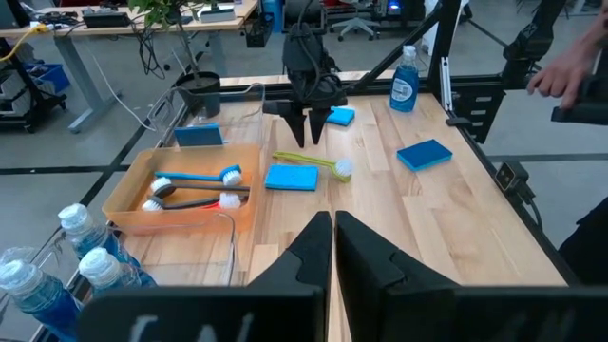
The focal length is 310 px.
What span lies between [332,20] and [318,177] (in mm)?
4241

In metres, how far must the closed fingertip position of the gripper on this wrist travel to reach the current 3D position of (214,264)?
0.440

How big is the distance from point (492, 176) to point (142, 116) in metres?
2.755

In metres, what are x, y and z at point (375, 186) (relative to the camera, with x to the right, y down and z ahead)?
(0.140, 0.026, 0.623)

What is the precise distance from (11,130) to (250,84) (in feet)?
9.046

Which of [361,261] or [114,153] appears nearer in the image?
[361,261]

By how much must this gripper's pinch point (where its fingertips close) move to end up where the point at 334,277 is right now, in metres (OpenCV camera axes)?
(0.032, 0.134, 0.343)

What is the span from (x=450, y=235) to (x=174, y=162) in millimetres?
573

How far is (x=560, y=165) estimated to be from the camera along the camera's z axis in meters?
1.903

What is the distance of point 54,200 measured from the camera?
191.1 cm

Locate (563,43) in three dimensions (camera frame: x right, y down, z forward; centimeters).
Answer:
(286.8, -145.4, 338.9)

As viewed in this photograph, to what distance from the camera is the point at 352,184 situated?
631 millimetres

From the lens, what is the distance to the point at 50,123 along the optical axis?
8.697ft

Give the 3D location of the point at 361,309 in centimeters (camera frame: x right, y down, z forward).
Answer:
(1.3, 3.1, 7.1)

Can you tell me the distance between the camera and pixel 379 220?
55.4 centimetres

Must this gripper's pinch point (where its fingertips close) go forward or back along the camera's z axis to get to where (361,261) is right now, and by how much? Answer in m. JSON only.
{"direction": "back", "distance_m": 0.040}

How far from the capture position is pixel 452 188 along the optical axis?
1.994 feet

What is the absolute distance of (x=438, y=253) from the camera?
0.495 meters

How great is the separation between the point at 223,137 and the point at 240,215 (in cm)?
32.8

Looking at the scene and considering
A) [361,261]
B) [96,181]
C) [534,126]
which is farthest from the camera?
[534,126]

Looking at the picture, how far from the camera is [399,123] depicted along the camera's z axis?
802 millimetres

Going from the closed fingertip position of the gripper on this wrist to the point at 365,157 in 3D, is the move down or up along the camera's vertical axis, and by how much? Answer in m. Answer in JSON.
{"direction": "up", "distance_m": 0.056}

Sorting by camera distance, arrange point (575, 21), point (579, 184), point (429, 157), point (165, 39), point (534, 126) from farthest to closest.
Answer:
1. point (575, 21)
2. point (165, 39)
3. point (534, 126)
4. point (579, 184)
5. point (429, 157)

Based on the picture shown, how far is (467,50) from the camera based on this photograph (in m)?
3.421

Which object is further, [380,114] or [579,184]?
[579,184]

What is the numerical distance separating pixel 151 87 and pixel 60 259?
3.067 metres

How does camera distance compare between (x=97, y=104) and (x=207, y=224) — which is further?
(x=97, y=104)
